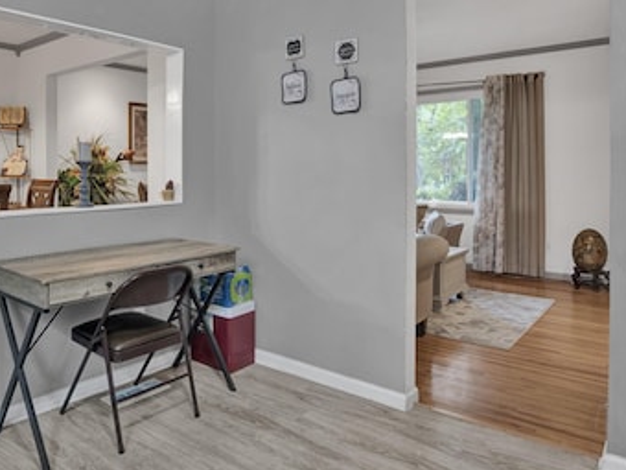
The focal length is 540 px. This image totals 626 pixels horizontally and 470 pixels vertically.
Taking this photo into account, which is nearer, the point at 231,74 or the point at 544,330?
the point at 231,74

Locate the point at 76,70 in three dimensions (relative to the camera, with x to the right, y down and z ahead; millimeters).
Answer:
(-2441, -1688, 5090)

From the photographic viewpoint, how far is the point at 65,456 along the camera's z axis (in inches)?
86.6

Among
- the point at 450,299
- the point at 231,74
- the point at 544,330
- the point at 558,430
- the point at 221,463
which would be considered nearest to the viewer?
the point at 221,463

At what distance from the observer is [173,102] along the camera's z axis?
3199 millimetres

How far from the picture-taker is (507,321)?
15.3ft

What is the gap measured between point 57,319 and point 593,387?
292 cm

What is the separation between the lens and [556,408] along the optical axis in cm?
304

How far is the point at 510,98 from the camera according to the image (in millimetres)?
6502

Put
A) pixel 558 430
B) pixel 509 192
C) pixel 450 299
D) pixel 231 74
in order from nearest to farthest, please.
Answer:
pixel 558 430 → pixel 231 74 → pixel 450 299 → pixel 509 192

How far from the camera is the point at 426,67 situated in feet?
23.2

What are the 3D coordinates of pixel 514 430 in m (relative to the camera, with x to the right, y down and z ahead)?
(0.89, 0.88, 2.76)

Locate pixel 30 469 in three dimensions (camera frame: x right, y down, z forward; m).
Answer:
(-1.14, 0.94, 2.09)

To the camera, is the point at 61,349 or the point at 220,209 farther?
the point at 220,209

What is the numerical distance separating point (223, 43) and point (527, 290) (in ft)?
13.6

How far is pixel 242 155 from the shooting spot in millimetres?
3345

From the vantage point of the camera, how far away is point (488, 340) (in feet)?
13.6

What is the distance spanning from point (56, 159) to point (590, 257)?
566cm

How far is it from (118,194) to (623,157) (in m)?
2.57

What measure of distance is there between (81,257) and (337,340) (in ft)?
4.75

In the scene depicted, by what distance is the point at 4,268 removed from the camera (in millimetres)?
2168

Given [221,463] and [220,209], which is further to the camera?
[220,209]

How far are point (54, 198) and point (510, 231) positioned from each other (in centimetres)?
505
